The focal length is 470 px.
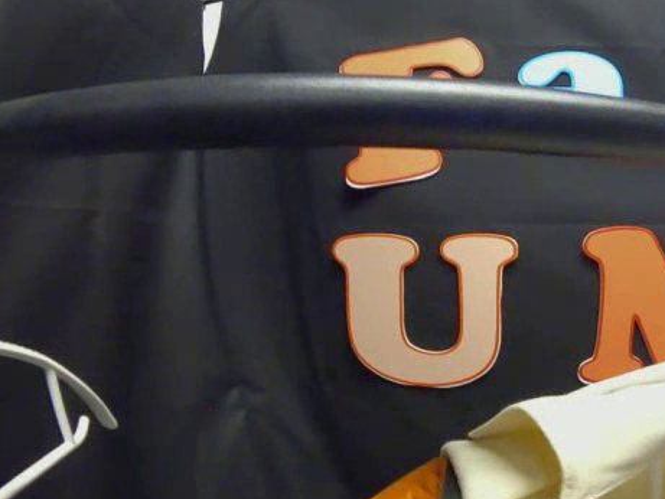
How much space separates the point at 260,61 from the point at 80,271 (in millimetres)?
649

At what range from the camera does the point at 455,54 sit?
2.618 feet

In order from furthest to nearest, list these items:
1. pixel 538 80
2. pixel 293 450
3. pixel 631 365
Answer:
pixel 293 450
pixel 538 80
pixel 631 365

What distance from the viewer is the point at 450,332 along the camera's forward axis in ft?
2.473

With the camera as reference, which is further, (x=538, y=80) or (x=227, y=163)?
(x=227, y=163)

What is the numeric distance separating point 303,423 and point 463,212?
22.76 inches

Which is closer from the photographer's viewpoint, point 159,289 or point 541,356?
point 541,356

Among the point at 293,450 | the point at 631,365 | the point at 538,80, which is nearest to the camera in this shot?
the point at 631,365

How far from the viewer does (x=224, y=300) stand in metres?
0.899

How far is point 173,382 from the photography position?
0.774m

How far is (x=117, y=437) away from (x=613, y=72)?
3.621 ft

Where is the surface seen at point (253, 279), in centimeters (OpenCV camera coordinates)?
(-16.1, 6.5, 91.2)

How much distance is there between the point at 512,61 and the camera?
75.8 cm

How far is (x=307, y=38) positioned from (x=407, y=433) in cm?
96.6

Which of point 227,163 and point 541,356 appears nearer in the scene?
point 541,356

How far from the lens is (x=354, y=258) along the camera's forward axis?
83.2 centimetres

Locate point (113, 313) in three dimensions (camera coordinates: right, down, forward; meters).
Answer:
(-0.366, 0.114, 0.689)

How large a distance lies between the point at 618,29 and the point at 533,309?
643mm

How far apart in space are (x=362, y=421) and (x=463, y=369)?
0.244 meters

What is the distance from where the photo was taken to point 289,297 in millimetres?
915

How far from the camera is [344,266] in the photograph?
84.3cm

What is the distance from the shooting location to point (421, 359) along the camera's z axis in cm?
77.7

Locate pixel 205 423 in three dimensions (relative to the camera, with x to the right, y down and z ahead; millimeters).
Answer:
(-262, 363, 804)
